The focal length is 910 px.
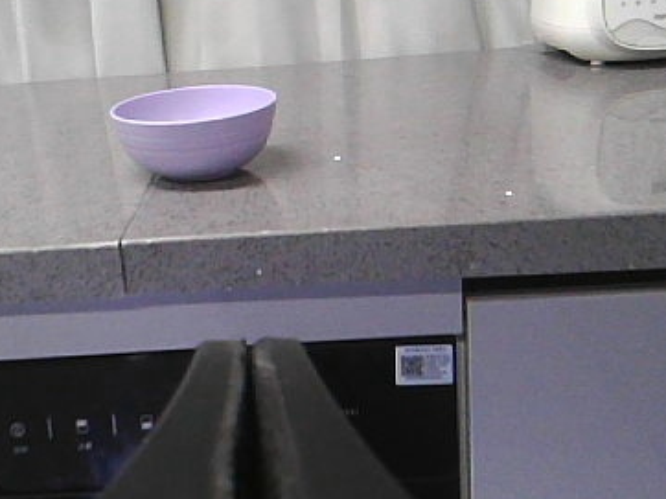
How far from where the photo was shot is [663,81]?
36.98 inches

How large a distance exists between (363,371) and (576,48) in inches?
21.63

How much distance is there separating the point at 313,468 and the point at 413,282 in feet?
1.777

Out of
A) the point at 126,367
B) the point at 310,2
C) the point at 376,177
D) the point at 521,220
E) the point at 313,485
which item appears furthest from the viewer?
the point at 310,2

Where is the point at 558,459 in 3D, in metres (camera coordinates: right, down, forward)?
(0.157, 0.147, 0.677)

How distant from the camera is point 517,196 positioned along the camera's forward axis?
641 millimetres

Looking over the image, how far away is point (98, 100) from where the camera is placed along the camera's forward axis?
1.044 m

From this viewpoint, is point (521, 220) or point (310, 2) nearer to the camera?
point (521, 220)

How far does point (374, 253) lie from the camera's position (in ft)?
1.981

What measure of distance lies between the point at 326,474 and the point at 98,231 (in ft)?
1.830

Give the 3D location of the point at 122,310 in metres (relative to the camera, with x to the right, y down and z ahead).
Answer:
(-0.145, 0.042, 0.622)

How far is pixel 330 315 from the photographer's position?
63.2 centimetres

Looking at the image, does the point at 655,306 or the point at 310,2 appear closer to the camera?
the point at 655,306

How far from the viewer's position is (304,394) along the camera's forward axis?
10.1 cm

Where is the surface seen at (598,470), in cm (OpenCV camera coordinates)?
(18.5, 15.4, 68.0)

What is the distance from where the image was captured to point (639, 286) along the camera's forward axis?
24.80 inches

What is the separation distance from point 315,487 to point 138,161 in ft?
2.098

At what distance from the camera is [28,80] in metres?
1.187

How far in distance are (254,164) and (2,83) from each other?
594 mm

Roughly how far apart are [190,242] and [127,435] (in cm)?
16.5

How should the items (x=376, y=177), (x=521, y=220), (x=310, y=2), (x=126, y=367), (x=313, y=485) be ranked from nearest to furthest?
(x=313, y=485)
(x=521, y=220)
(x=126, y=367)
(x=376, y=177)
(x=310, y=2)

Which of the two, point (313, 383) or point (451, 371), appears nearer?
point (313, 383)

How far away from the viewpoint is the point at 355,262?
60.5 centimetres
